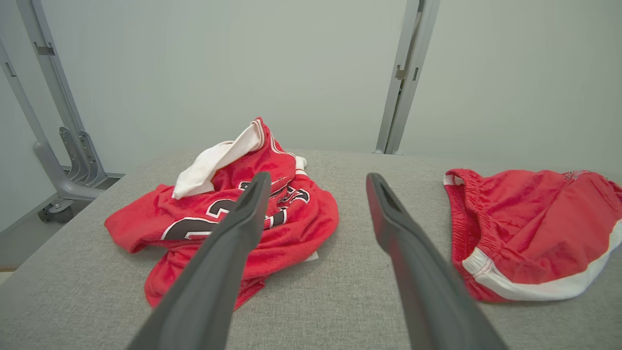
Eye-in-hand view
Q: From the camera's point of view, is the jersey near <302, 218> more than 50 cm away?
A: No.
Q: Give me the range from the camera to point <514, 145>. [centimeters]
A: 76.6 cm.
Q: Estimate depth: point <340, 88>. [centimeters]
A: 69.2 cm.
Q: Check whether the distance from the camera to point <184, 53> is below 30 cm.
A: No.
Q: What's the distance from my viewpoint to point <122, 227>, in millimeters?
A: 240 mm.
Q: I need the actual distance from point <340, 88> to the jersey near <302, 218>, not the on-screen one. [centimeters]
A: 54.6 cm.
